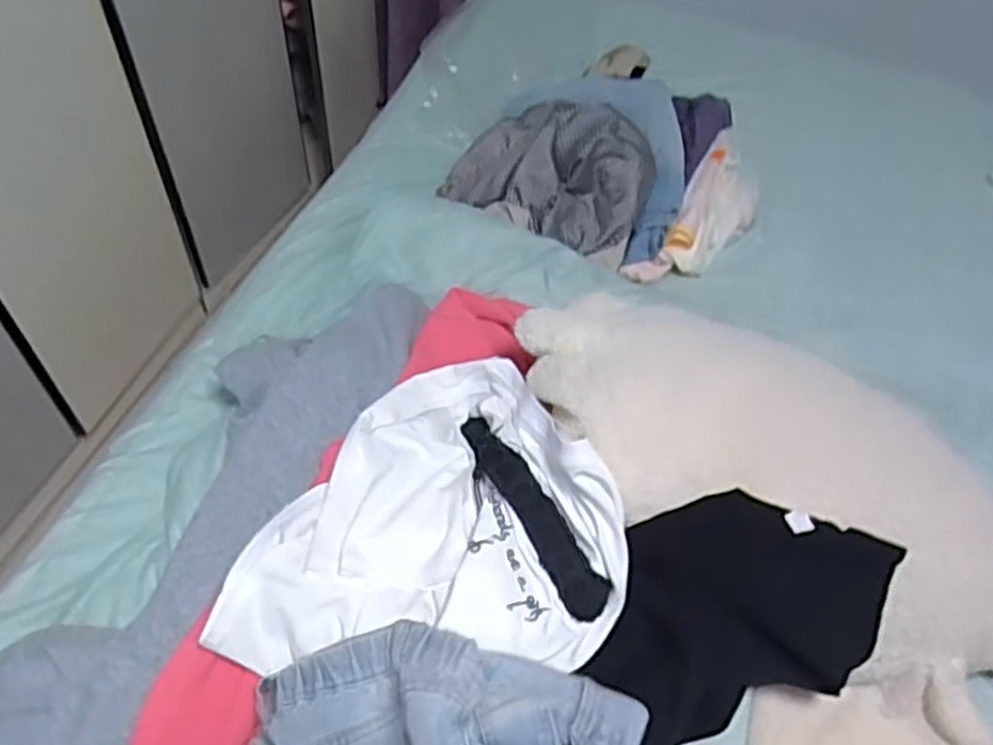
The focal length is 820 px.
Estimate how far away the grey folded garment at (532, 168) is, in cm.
118.9
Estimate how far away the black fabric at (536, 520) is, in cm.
80.9
